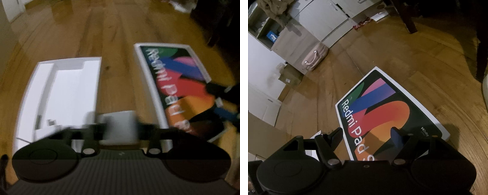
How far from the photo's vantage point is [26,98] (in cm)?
18.0

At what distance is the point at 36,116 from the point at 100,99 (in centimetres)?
13.7

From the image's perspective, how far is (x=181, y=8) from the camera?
64.2 cm

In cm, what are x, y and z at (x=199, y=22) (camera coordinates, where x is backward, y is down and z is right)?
(-49.9, -47.8, 52.9)

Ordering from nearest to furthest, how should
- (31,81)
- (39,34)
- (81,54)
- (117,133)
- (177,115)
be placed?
(117,133) → (177,115) → (31,81) → (81,54) → (39,34)

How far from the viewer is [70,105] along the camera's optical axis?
8.38 inches

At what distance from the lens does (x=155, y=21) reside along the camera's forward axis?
42.6 cm

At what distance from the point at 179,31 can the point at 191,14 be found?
0.42 meters

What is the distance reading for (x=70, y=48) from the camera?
301 mm

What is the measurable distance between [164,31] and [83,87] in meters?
0.39

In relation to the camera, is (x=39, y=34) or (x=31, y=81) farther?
(x=39, y=34)

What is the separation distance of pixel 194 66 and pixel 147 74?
14.1 centimetres

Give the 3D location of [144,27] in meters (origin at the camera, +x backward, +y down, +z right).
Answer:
(-0.383, -0.263, 0.093)

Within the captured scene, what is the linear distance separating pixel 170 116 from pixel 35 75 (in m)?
0.30

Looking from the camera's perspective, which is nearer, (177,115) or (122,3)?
(177,115)

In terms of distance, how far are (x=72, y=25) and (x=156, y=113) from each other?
0.46 metres

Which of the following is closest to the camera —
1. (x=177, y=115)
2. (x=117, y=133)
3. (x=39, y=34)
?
(x=117, y=133)

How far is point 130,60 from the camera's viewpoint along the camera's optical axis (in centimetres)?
28.4

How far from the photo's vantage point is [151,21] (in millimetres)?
421

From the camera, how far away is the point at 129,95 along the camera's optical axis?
0.23 m

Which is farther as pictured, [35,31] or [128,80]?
[35,31]

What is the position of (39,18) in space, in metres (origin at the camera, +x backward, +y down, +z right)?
(-0.478, -0.515, -0.561)

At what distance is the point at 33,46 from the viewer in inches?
12.43
